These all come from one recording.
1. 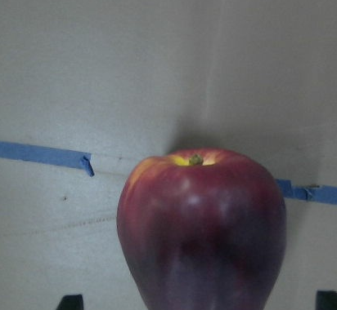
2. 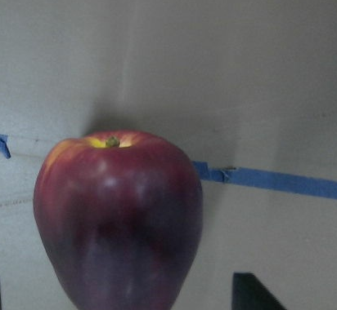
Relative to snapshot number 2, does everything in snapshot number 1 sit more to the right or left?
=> Right.
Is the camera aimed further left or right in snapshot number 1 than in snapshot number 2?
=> Left.
